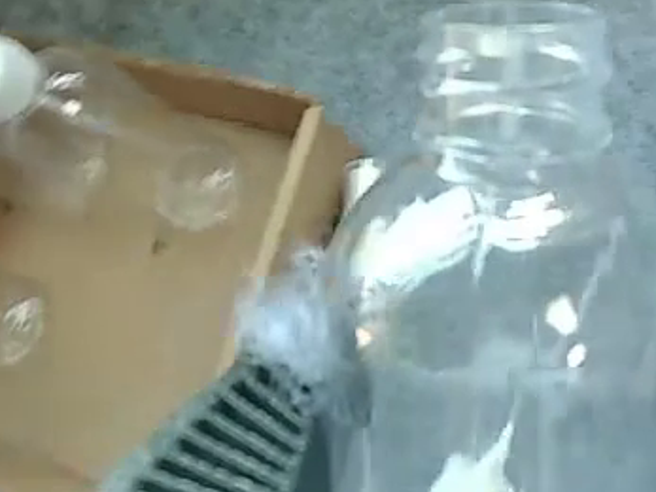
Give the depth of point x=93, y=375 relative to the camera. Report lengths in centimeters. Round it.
33 centimeters
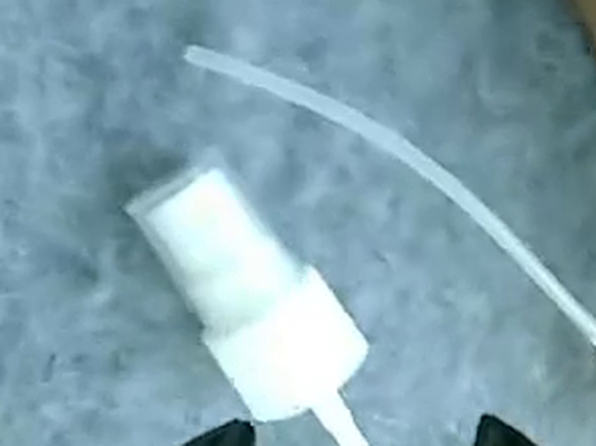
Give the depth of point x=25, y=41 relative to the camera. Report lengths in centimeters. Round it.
15 centimeters
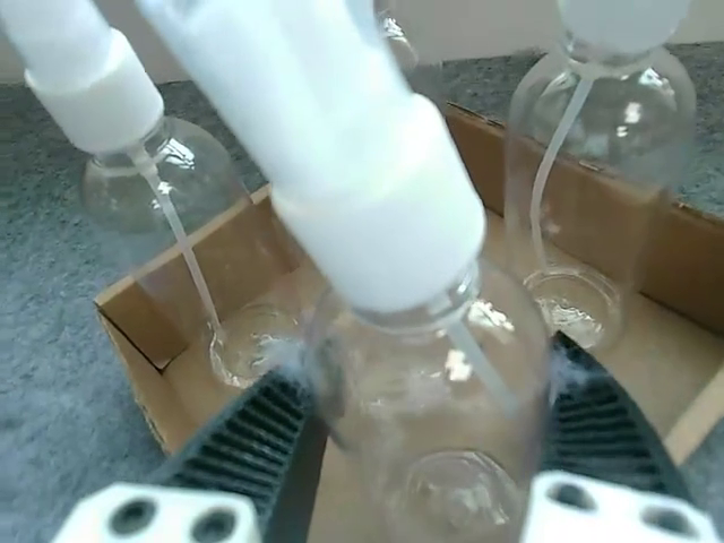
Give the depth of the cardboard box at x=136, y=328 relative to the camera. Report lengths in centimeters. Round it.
19 centimeters
